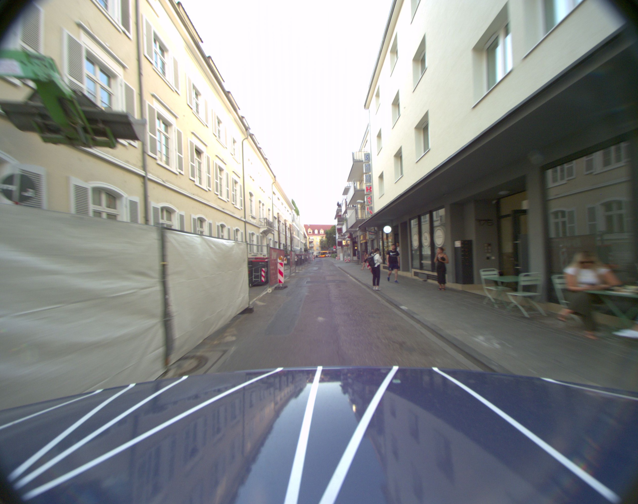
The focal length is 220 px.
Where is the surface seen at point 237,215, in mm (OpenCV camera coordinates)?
(-6881, -3275, 18688)

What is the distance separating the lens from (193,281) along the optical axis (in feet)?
11.0

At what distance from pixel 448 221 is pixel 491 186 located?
7.23 ft

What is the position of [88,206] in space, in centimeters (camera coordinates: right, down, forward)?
(-690, -142, 666)

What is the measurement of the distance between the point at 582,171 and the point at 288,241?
1748 inches

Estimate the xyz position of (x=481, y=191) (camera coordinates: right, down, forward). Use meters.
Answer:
(4.63, -1.82, 6.42)

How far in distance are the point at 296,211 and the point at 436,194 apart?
193 feet

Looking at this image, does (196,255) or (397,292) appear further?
(397,292)

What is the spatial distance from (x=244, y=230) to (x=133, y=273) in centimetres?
1852

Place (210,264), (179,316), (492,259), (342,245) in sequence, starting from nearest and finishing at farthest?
(179,316)
(210,264)
(492,259)
(342,245)

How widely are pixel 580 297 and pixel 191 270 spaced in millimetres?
6273

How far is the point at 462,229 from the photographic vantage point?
810cm

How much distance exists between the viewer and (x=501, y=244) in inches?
294

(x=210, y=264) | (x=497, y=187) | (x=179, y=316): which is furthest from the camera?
(x=497, y=187)

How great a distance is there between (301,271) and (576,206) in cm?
2023

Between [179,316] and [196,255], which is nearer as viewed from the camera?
[179,316]

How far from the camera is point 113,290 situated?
7.03ft

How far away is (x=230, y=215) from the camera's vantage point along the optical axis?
16884 mm

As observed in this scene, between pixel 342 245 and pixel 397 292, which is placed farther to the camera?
pixel 342 245

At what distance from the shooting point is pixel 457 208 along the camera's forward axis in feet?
26.6

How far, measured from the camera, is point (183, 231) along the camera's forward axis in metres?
11.2

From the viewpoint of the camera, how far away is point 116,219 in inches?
305

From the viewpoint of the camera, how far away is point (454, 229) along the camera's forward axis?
810cm
